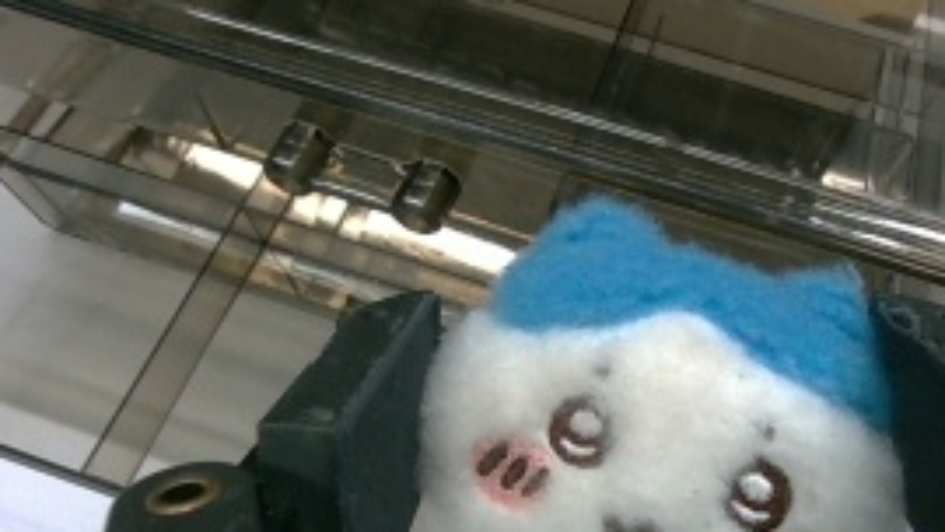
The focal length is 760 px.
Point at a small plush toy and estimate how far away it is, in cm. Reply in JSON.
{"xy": [663, 477], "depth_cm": 7.0}
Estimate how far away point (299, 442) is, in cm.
6.4
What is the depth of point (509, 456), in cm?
7.5
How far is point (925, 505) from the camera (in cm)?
7.6
